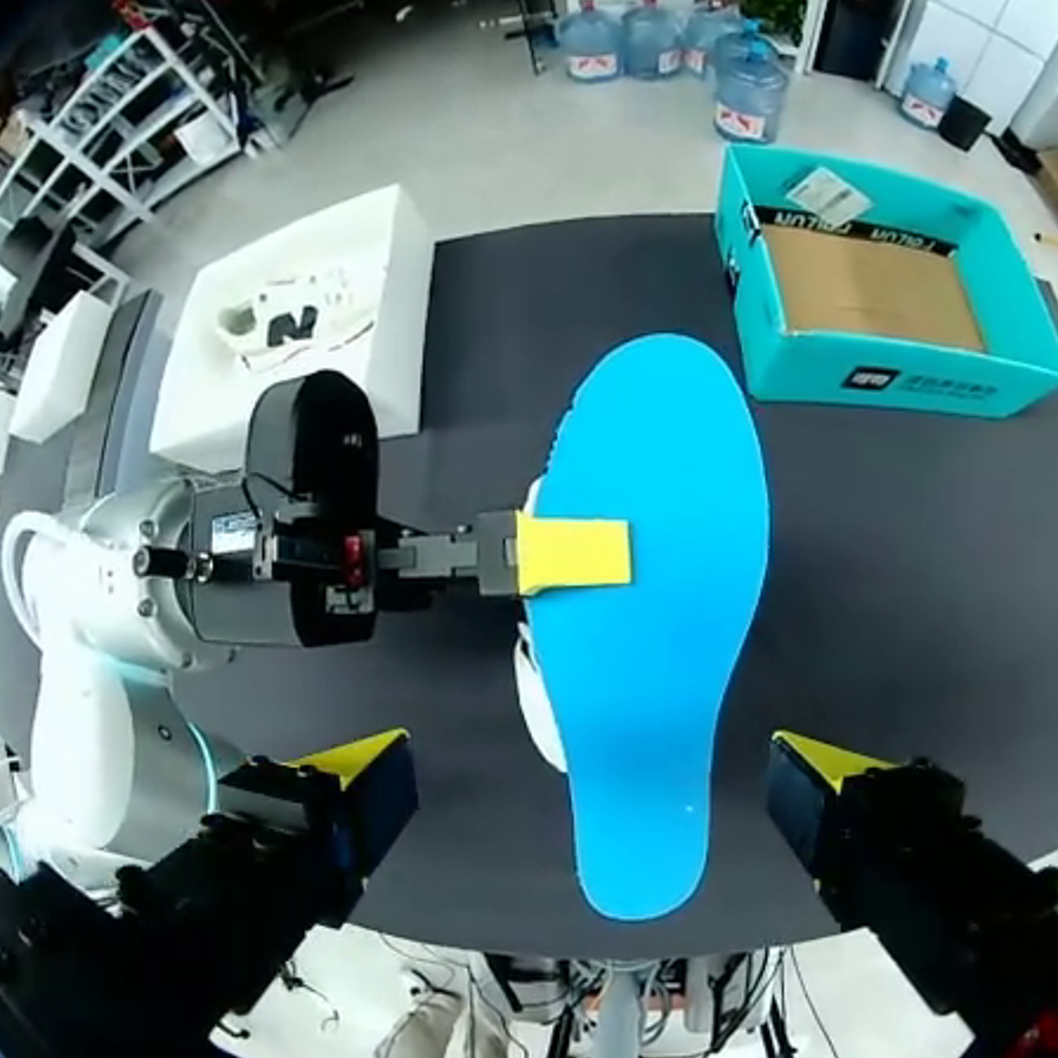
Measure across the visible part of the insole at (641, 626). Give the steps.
True size: about 7.8 cm
Edges: (531, 619), (745, 634)
Size in pixels = sqrt((745 - 531)^2 + (634 - 619)^2) = 215 px
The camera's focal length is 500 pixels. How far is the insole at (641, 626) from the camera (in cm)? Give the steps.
Depth = focal length * true size / size in pixels = 500 * 7.8 / 215 = 18.1 cm
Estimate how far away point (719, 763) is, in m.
0.497
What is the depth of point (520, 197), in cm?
146.6
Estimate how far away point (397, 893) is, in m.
0.513
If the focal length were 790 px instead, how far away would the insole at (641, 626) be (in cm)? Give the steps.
Depth = focal length * true size / size in pixels = 790 * 7.8 / 215 = 28.7 cm
